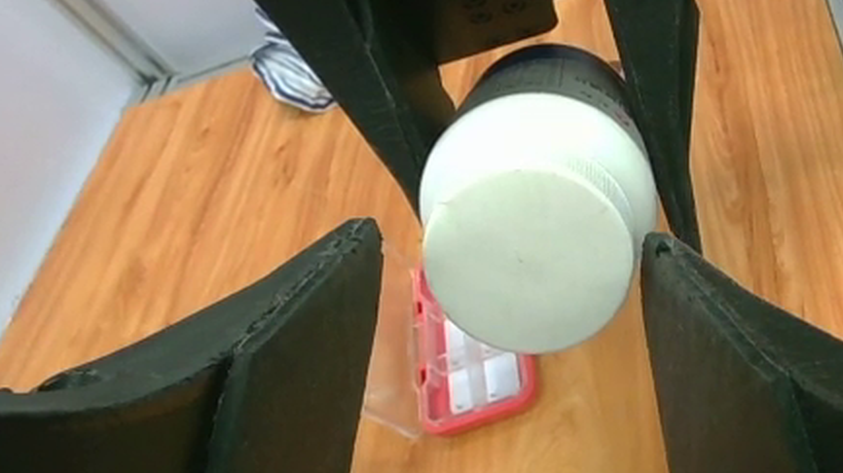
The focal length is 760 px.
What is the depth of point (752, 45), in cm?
48.7
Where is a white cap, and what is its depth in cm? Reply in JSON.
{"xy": [538, 195], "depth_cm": 13.3}
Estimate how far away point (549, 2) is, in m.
0.212
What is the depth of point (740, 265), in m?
0.393
